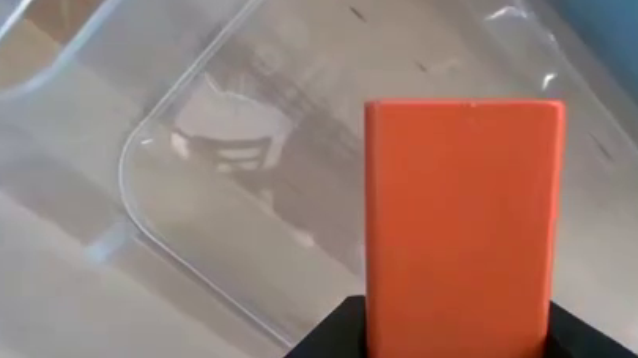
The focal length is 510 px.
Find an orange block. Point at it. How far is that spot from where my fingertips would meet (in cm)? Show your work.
Where the fingertips would meet: pixel (443, 315), depth: about 10.9 cm
Orange block: pixel (462, 259), depth: about 7.8 cm
Forward = object depth - fingertip depth = 7.8 - 10.9 = -3.1 cm
Right of the fingertips: about 0.0 cm
Down from the fingertips: about -1.4 cm
Total distance = sqrt(forward^2 + right^2 + down^2) = sqrt((-3.1)^2 + 0.0^2 + (-1.4)^2) = 3.4 cm
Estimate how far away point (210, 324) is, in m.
0.162
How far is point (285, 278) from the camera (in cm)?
16.1
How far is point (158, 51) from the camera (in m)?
0.135
